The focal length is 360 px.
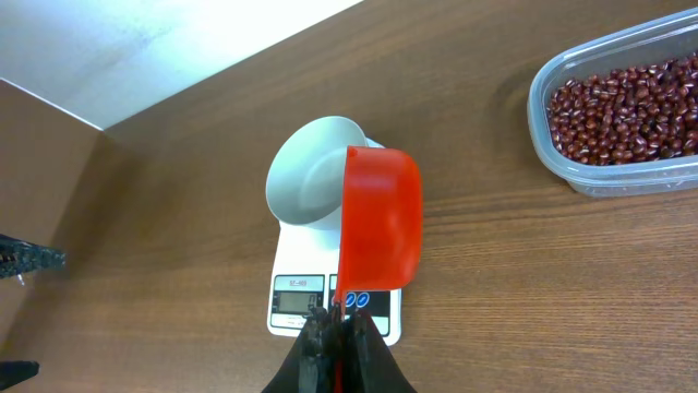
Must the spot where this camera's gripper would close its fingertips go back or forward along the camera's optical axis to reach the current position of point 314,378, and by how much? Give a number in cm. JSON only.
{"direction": "back", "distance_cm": 3.6}

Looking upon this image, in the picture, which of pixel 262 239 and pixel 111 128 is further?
pixel 111 128

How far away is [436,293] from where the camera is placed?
32.1 centimetres

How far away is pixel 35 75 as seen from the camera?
0.813 meters

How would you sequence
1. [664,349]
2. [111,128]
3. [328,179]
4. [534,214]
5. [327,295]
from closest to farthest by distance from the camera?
[664,349]
[534,214]
[327,295]
[328,179]
[111,128]

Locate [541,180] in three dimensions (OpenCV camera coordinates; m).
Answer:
(0.174, -0.014, 0.314)

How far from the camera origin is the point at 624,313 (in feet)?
0.811

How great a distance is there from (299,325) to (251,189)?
233 millimetres

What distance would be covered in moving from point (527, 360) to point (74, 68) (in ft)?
3.254

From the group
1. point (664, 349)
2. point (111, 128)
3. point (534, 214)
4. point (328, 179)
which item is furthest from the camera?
point (111, 128)

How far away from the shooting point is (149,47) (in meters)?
0.708

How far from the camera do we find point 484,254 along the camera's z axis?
1.027ft

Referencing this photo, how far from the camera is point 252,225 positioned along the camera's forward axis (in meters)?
0.487

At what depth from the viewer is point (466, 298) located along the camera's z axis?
0.306 meters

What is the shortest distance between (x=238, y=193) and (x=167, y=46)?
39.1 centimetres

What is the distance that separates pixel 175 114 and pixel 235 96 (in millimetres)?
196

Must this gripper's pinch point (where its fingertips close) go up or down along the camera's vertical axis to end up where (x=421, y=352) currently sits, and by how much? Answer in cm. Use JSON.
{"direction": "down", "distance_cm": 10.1}

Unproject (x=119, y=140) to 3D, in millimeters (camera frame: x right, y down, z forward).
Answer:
(-567, -140, 879)

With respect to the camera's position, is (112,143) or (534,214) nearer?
(534,214)

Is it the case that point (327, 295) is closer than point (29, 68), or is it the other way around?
point (327, 295)

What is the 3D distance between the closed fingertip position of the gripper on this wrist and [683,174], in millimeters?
234

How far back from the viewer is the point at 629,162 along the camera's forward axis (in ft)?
0.799

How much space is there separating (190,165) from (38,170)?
498 mm

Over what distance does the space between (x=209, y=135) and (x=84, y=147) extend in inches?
20.93

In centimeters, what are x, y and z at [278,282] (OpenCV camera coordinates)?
(-7.5, 9.6, 39.4)

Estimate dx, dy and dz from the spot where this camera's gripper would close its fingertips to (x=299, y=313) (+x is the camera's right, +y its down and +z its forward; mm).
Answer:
(-48, 87, 272)

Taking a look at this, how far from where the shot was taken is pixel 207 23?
25.44 inches
